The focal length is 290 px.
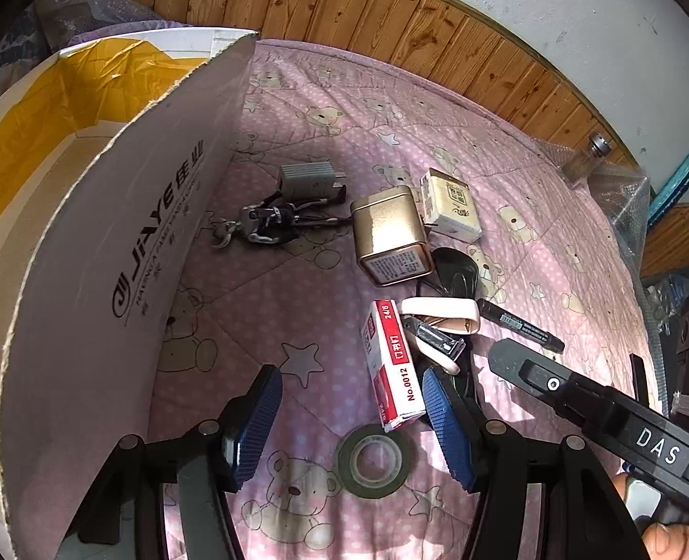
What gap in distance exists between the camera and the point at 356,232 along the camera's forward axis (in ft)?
0.619

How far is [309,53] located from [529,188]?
0.475 metres

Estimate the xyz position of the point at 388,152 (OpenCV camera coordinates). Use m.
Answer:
(0.048, -0.144, 0.303)

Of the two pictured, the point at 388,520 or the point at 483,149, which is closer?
the point at 388,520

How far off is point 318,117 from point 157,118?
263 millimetres

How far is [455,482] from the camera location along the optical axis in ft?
0.499

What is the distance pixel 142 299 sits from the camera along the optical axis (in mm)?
108

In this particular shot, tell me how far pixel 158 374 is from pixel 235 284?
3.02 inches

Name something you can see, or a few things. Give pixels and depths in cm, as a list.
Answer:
- red-and-white staple box (392, 362): 14.3 cm
- cardboard box (116, 268): 8.0 cm
- tape (374, 459): 14.9 cm

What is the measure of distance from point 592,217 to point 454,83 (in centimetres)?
47.0

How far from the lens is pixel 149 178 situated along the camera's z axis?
0.089m

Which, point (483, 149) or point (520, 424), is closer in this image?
point (520, 424)

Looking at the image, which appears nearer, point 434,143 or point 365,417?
point 365,417

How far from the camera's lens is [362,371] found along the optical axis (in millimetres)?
175

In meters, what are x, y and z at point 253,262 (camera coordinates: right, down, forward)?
(-0.062, -0.012, 0.190)

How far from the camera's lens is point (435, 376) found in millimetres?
106

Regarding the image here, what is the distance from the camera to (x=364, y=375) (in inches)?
6.84

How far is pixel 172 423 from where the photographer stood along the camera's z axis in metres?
0.131
